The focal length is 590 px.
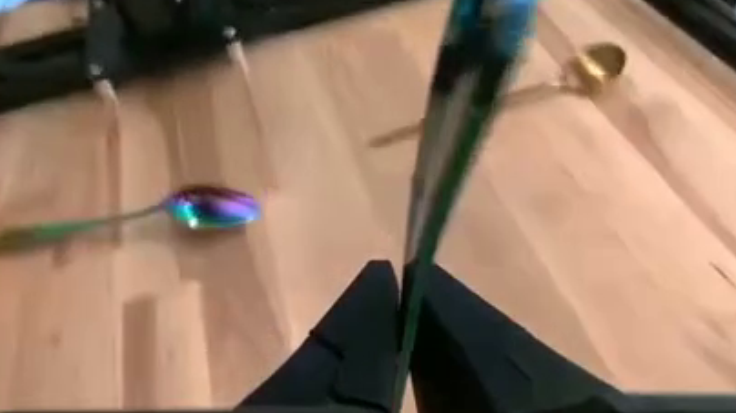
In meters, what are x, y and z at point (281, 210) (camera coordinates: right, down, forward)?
(-0.053, 0.002, 0.357)

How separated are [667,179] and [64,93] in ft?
1.438

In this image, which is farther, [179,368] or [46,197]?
[46,197]

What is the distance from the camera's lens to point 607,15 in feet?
1.474

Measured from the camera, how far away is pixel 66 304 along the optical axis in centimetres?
32.9

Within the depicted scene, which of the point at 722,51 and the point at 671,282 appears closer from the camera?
the point at 671,282

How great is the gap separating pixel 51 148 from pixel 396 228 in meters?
0.268

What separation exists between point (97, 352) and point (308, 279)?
0.117 meters

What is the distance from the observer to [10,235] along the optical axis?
36.7 cm

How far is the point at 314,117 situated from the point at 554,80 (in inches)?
6.56

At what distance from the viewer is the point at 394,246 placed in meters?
0.330

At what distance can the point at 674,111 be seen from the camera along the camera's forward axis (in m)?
0.374

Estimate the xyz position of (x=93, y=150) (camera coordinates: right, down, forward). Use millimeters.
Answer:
(-197, -41, 416)

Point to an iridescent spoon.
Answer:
(465,93)

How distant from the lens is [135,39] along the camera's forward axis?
1.496 ft

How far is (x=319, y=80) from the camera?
1.433 feet

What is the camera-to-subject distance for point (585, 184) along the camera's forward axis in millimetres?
344

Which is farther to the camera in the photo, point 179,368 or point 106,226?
point 106,226
